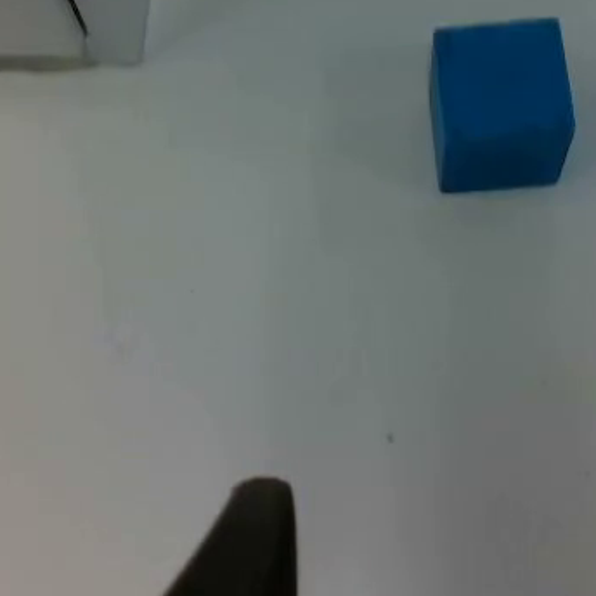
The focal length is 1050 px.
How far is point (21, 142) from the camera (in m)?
0.46
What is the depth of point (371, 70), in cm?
46.5
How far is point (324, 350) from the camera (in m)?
0.41
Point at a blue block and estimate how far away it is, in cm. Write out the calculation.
Position in the image: (499, 104)
Edge pixels: (495, 24), (509, 188)
Size in the image = √((509 − 495)² + (188 − 24)²) = 165 px
Physical size ≈ 6.6 cm
Depth = focal length × physical size / size in the image = 1050 × 6.6 / 165 = 42.0 cm
